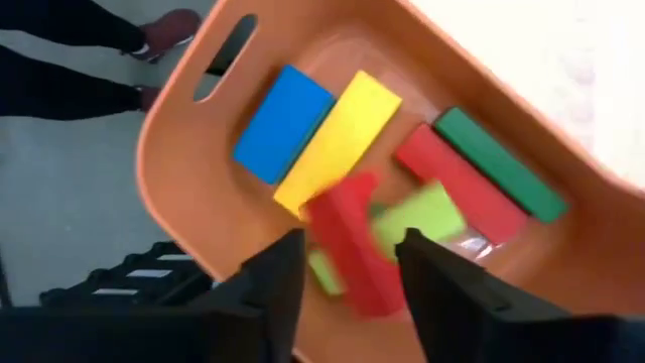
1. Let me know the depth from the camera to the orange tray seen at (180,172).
about 16 centimetres
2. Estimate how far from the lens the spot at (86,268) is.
about 136 centimetres
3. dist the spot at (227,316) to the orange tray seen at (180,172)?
about 14 centimetres
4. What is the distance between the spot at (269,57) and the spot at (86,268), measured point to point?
about 160 centimetres
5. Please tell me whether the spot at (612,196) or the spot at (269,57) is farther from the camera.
the spot at (269,57)
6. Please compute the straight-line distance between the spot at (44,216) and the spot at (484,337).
about 181 centimetres
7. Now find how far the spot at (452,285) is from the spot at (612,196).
about 11 centimetres
